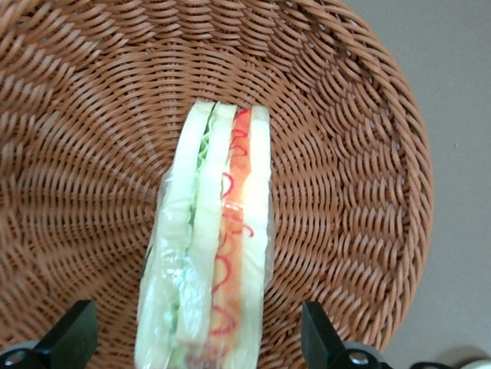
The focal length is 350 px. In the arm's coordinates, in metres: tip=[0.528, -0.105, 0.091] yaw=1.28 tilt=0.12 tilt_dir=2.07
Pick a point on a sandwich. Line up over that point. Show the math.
Sandwich: at (212, 244)
Where the gripper would land: (201, 306)
Gap right in the image ≈ 0.006 m
Gap up in the image ≈ 0.030 m
Image right, in the arm's axes = (cos(yaw), sin(yaw)) = (cos(1.28), sin(1.28)) = (0.287, 0.958)
Image up, in the arm's axes = (-sin(yaw), cos(yaw)) = (-0.958, 0.287)
Move = gap right × image right + gap up × image up = 0.006 × (0.287, 0.958) + 0.030 × (-0.958, 0.287) = (-0.027, 0.014) m
Target = tip + move = (0.528, -0.105) + (-0.027, 0.014) = (0.501, -0.091) m
Length of the move = √((-0.027)² + 0.014²) = 0.030 m
Lined up before moving (within 0.02 m)? 0.030 ≥ 0.02, so no
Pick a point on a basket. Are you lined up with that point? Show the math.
Basket: at (46, 152)
Where the gripper would land: (201, 306)
Gap right in the image ≈ -0.099 m
Gap up in the image ≈ 0.075 m
Image right, in the arm's axes = (cos(yaw), sin(yaw)) = (cos(1.28), sin(1.28)) = (0.287, 0.958)
Image up, in the arm's axes = (-sin(yaw), cos(yaw)) = (-0.958, 0.287)
Move = gap right × image right + gap up × image up = -0.099 × (0.287, 0.958) + 0.075 × (-0.958, 0.287) = (-0.100, -0.073) m
Target = tip + move = (0.528, -0.105) + (-0.100, -0.073) = (0.428, -0.178) m
Length of the move = √((-0.100)² + (-0.073)²) = 0.124 m
Lined up (within 0.02 m)? 0.124 ≥ 0.02, so no
